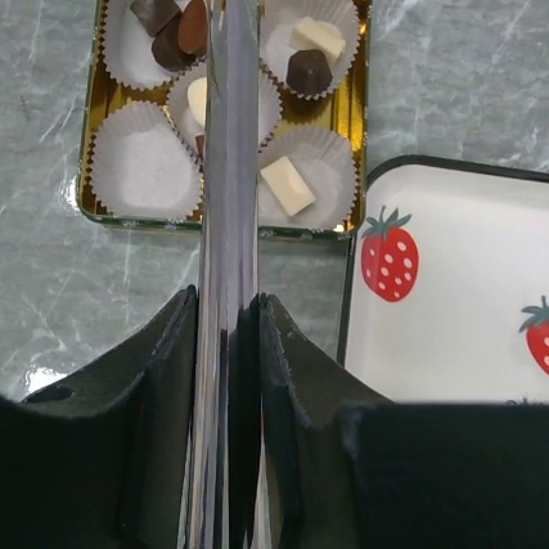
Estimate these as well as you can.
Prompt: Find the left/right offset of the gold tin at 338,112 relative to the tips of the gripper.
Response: Right by 6.2 cm.

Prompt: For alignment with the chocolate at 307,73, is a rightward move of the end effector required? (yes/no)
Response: Yes.

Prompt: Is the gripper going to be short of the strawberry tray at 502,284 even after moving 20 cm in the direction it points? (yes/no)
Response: No.

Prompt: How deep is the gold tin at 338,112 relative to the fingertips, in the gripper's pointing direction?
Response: 20.0 cm.

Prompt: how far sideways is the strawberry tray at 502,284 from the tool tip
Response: Right by 18.0 cm.

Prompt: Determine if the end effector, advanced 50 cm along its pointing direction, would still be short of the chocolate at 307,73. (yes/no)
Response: No.

